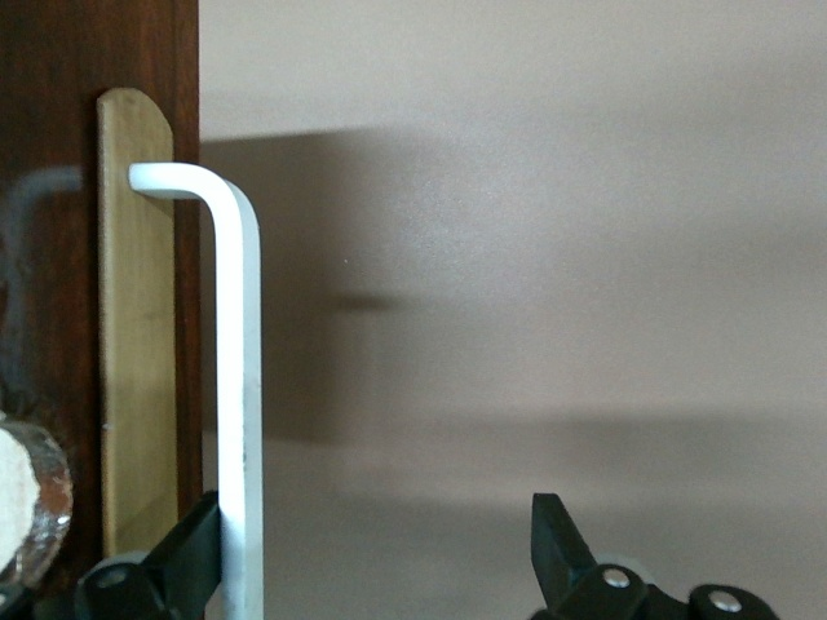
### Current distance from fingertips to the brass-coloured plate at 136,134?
137 mm.

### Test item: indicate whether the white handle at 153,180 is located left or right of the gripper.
Left.

